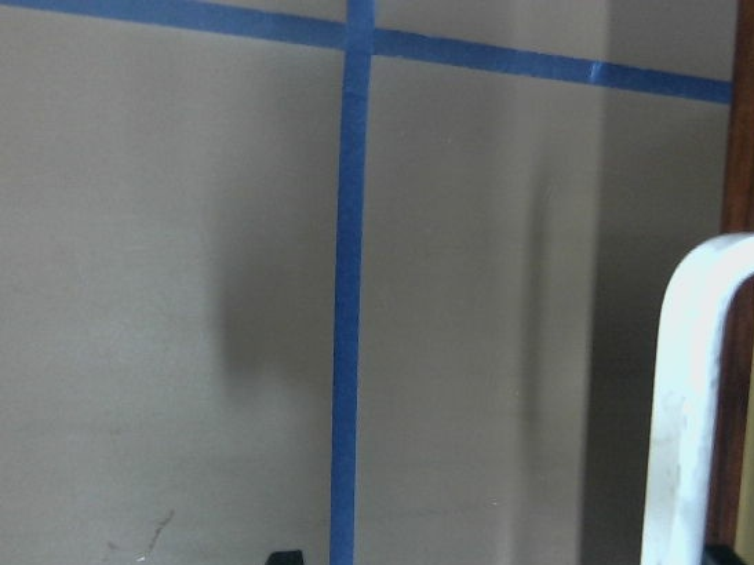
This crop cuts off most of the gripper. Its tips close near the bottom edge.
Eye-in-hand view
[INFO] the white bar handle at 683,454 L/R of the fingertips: right
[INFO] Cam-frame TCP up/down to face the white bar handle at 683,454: up
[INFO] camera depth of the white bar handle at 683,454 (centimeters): 13.2
